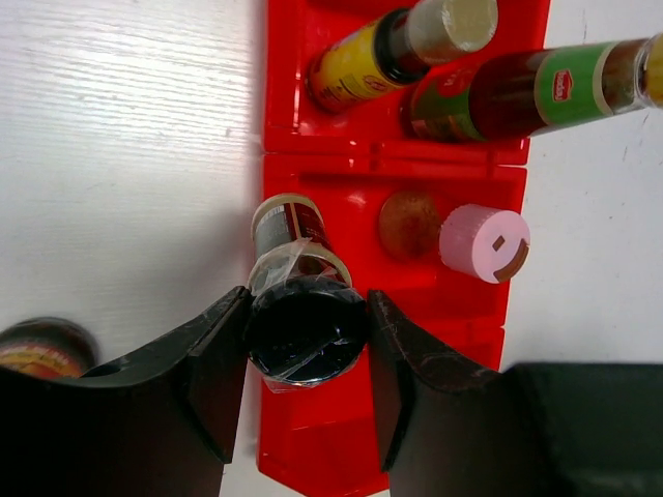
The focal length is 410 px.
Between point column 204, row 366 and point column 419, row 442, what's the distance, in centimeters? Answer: Straight line: 4.9 centimeters.
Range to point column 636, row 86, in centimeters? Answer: Close to 17.5 centimeters.
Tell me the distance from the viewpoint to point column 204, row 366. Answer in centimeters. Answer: That's 9.0 centimeters.
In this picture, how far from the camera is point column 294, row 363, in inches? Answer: Estimated at 5.2 inches.
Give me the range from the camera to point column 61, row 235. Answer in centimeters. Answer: Roughly 26.0 centimeters from the viewpoint.
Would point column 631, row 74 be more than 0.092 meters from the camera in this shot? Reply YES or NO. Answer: YES.
